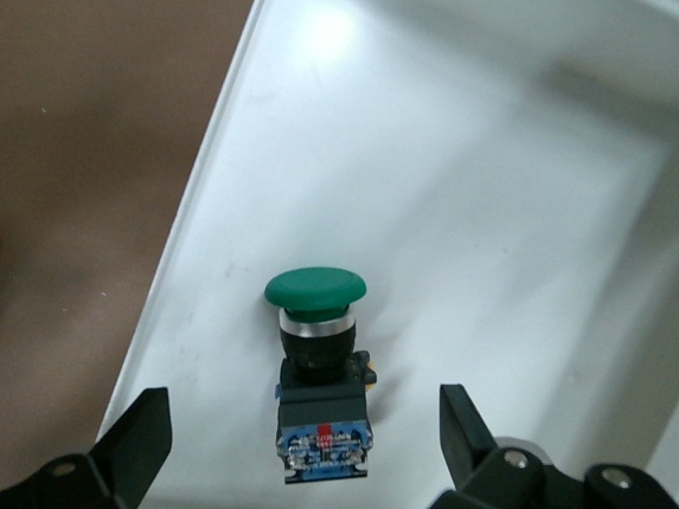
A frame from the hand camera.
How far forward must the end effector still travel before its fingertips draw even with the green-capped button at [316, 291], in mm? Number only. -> 33
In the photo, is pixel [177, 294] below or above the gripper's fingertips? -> above
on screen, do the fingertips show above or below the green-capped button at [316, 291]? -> below
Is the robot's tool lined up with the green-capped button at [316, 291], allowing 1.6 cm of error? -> no
